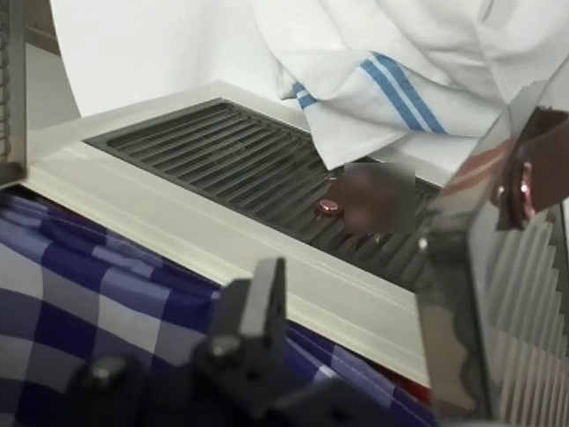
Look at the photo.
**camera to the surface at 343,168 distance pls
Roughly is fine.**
58 cm from the camera.

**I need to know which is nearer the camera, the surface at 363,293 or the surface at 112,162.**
The surface at 363,293.

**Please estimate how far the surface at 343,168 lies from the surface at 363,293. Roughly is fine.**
20 cm or so.

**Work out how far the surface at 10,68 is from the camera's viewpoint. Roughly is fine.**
Around 42 cm.

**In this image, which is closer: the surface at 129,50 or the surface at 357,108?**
The surface at 357,108, I think.

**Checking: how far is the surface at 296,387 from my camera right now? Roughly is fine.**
Somewhere near 10 cm.

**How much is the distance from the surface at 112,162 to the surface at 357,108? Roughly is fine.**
About 21 cm.

